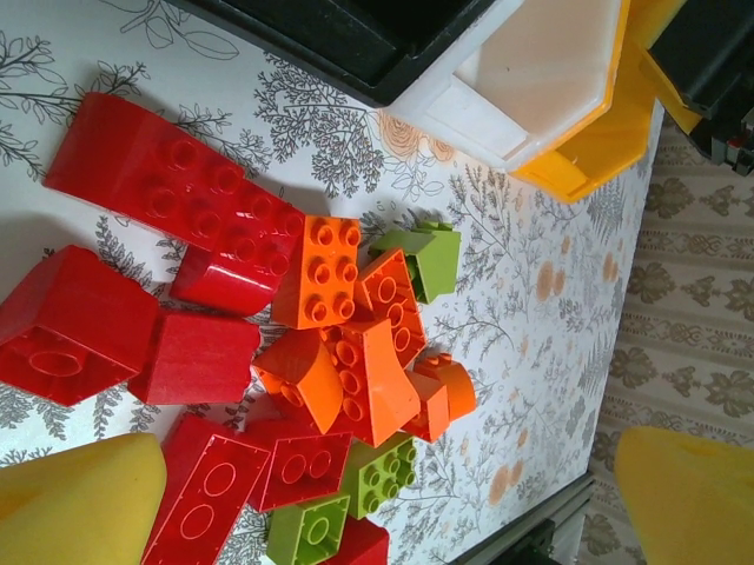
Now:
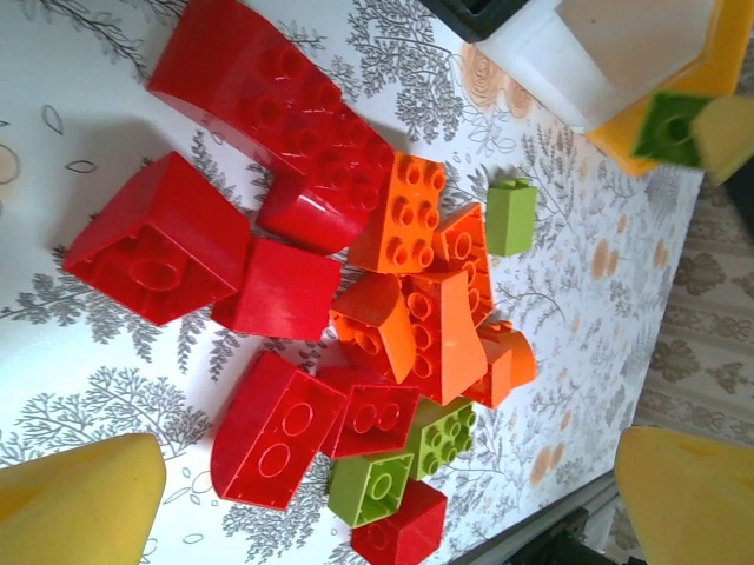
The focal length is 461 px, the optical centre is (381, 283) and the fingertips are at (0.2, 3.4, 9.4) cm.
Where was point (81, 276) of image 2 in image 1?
out of view
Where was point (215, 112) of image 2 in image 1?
[112, 206]
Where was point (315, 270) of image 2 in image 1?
[229, 336]
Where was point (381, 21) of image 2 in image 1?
[289, 92]
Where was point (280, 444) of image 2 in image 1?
[203, 505]
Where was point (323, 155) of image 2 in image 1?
[227, 231]
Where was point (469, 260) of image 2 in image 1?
[395, 302]
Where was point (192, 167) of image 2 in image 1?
[95, 254]
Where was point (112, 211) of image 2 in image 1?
[12, 304]
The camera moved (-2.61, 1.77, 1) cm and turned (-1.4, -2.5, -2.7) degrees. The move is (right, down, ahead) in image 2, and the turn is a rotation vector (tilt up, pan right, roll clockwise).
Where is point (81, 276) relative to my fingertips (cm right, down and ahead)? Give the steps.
Match in image 1: out of view, so can't triangulate
Estimated depth ≈ 11.8 cm
Right of the camera = (x - centre x) × depth / focal length = (81 - 381) × 11.8 / 461 = -7.7 cm
Down from the camera = (y - centre y) × depth / focal length = (276 - 283) × 11.8 / 461 = -0.2 cm
Offset = (right, down, depth) - fingertips = (-7.7, -0.2, 11.8) - (0.2, 3.4, 9.4) = (-7.9, -3.6, 2.4) cm
Is that point where the fingertips would close? no
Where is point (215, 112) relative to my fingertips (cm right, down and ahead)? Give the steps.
Match in image 1: (112, 206)
Lens distortion: small
With the camera's turn undone = (112, 206) rotated by (1.4, 2.5, 2.7) degrees = (141, 184)
Shift in x = 141 - 215 = -74 px
Pixels from centre = 141 - 381 = -240 px
Depth = (focal length × move right - pixels from centre × move ahead) / shift = (461 × (-2.61) - (-240) × 1) / (-74) = (-1203.21 - (-240)) / (-74) = -963.21 / (-74) = 13.0 cm
Right of the camera = (x - centre x) × depth / focal length = (215 - 381) × 13.0 / 461 = -4.7 cm
Down from the camera = (y - centre y) × depth / focal length = (112 - 283) × 13.0 / 461 = -4.8 cm
Offset = (right, down, depth) - fingertips = (-4.7, -4.8, 13.0) - (0.2, 3.4, 9.4) = (-4.9, -8.2, 3.6) cm
Is that point where the fingertips would close? no
